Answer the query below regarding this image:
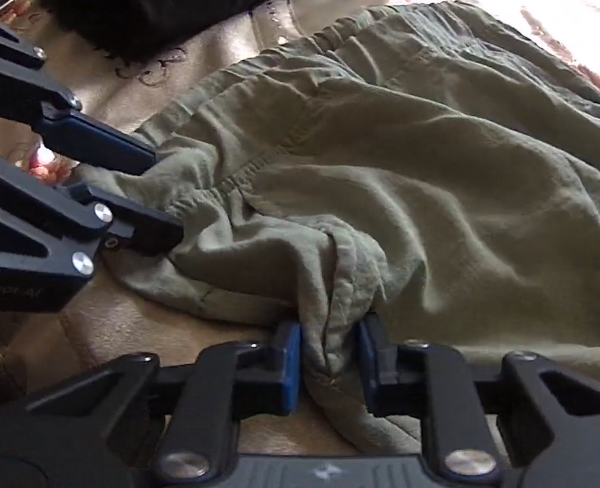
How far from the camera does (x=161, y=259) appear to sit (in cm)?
17.3

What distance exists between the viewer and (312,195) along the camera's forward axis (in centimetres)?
17.9

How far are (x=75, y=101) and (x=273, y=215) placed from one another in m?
0.088

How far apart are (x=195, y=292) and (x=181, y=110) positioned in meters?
0.110

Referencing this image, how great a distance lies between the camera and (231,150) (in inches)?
8.41

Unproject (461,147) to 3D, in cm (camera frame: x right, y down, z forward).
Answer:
(6.4, -3.8, 18.4)

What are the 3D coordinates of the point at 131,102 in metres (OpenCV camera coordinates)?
(-0.096, -0.078, 0.257)

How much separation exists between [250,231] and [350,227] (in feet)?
0.114

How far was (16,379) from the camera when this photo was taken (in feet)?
0.511

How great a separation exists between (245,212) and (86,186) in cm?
6.2

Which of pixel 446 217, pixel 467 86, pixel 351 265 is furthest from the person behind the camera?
pixel 467 86

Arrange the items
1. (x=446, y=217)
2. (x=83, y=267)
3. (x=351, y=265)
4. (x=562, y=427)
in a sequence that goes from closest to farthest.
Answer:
(x=562, y=427) < (x=83, y=267) < (x=351, y=265) < (x=446, y=217)

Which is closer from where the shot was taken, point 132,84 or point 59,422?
point 59,422

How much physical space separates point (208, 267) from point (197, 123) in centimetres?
9.1

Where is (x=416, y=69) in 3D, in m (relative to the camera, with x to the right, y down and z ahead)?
(0.063, -0.095, 0.251)

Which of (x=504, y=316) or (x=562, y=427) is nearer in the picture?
(x=562, y=427)

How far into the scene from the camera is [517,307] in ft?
0.516

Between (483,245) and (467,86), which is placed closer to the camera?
(483,245)

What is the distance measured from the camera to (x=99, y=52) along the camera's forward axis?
0.302 metres

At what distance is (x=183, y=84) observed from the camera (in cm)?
26.4

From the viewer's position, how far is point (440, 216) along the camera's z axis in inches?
6.64

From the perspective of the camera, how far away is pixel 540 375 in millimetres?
78

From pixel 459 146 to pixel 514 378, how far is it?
12.5 cm
